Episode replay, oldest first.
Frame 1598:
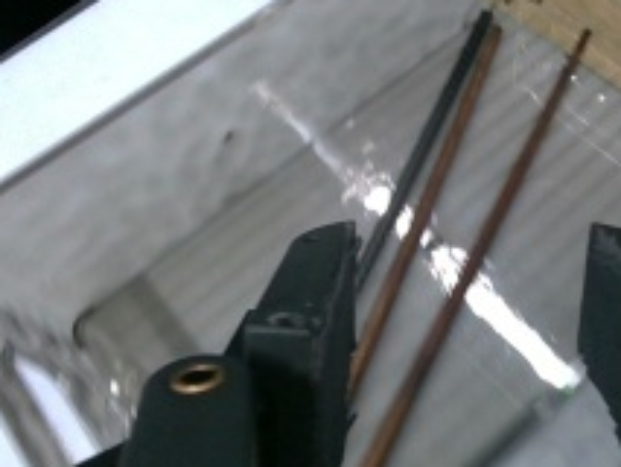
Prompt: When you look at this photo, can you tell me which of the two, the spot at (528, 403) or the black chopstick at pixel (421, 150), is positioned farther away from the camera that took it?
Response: The farther one is the black chopstick at pixel (421, 150).

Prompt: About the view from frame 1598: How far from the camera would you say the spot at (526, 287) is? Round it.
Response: About 23 centimeters.

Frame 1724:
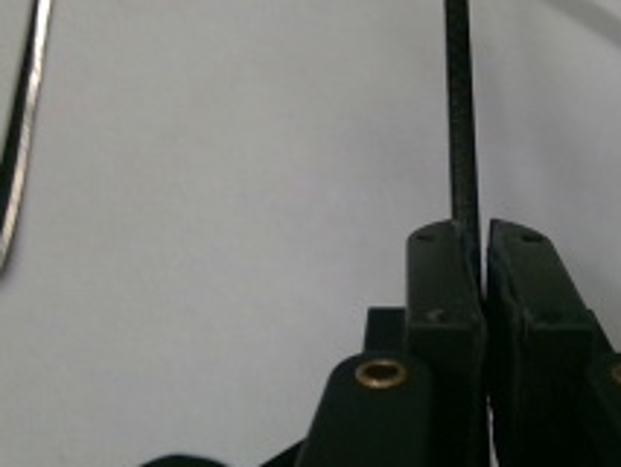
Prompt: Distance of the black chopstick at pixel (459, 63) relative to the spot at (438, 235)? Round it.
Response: Close to 5 centimeters.

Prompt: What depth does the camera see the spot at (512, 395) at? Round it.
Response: It's roughly 7 centimeters from the lens.

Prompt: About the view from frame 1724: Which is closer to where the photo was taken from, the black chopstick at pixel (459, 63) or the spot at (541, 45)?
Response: Pretty sure it's the black chopstick at pixel (459, 63).

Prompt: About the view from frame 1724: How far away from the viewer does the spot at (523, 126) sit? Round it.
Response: I'd estimate 17 centimeters.

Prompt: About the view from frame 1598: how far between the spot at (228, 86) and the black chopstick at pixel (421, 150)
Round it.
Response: Roughly 8 centimeters in a straight line.

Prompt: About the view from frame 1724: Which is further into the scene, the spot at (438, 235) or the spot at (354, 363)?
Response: The spot at (438, 235), by depth.

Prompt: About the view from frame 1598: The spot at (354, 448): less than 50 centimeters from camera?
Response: Yes.

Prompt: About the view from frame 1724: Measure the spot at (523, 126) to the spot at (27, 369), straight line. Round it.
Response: ~14 centimeters

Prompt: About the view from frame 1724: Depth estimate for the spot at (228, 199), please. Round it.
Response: Roughly 18 centimeters from the viewpoint.

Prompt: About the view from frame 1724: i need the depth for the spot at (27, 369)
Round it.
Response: 17 centimeters.

